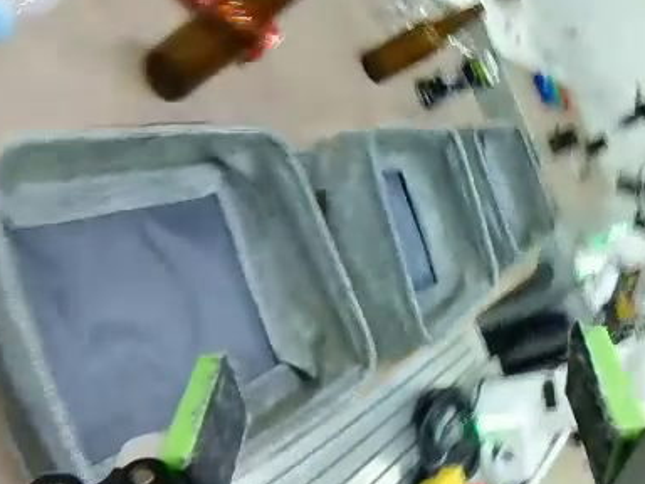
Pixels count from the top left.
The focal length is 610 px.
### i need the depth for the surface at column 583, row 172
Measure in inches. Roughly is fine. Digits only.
95

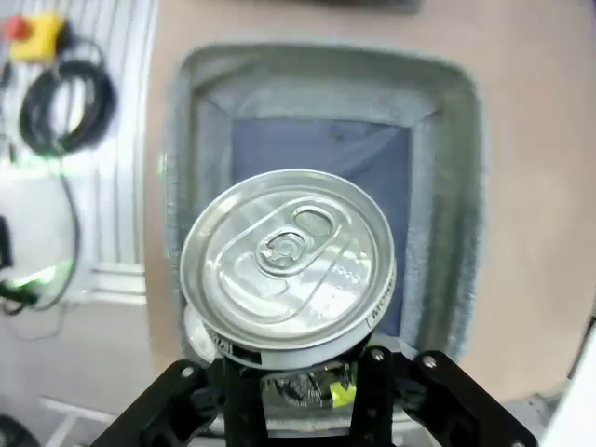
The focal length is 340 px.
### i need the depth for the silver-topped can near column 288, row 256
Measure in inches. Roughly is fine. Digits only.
4

